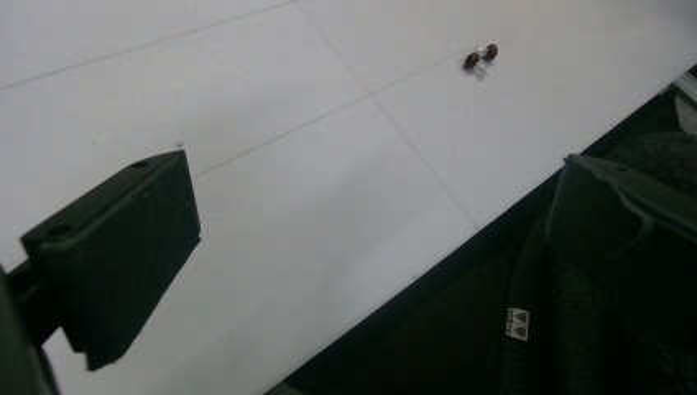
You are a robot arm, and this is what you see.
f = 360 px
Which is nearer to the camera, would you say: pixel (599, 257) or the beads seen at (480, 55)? Pixel (599, 257) is closest.
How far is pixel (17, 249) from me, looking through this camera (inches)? That's 5.7 inches.
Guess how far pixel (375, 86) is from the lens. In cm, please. The depth is 22.6 centimeters.
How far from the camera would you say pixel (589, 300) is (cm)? 18.3 centimeters from the camera.
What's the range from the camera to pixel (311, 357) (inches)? I'd say 6.1 inches.
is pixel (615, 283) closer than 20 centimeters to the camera yes
